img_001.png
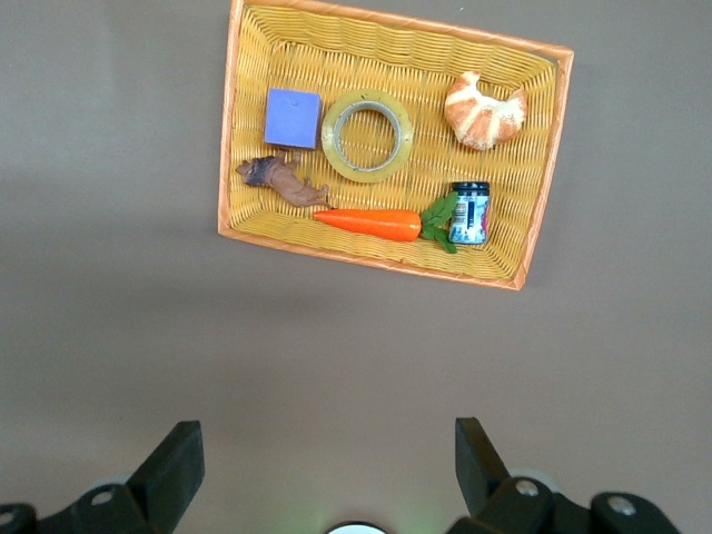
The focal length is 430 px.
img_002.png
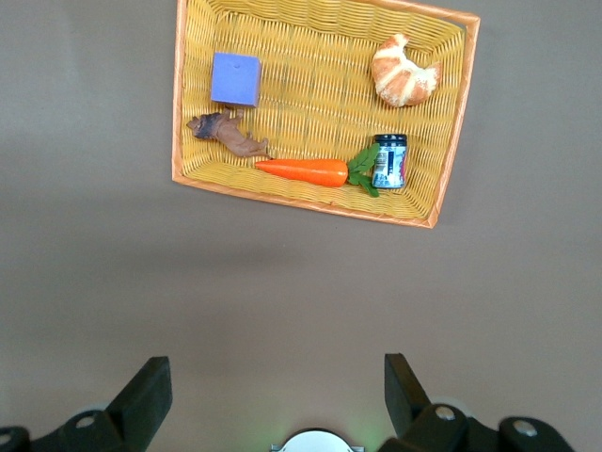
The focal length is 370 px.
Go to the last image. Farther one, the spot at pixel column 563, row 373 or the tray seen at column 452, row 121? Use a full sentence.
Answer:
Of the two, the spot at pixel column 563, row 373 and the tray seen at column 452, row 121, the farther is the spot at pixel column 563, row 373.
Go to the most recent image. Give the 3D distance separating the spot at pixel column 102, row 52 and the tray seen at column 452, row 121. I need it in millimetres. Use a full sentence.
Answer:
The segment joining the spot at pixel column 102, row 52 and the tray seen at column 452, row 121 has a length of 524 mm.
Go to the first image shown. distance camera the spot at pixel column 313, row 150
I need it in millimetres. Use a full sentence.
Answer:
The spot at pixel column 313, row 150 sits 562 mm from the camera.
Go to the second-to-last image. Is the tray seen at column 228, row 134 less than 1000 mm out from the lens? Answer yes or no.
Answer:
yes
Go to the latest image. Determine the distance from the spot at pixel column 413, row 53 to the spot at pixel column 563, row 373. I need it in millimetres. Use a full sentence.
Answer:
Going straight from the spot at pixel column 413, row 53 to the spot at pixel column 563, row 373 covers 609 mm.
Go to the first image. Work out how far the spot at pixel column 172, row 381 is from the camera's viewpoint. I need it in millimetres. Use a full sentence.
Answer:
The camera depth at the spot at pixel column 172, row 381 is 653 mm.
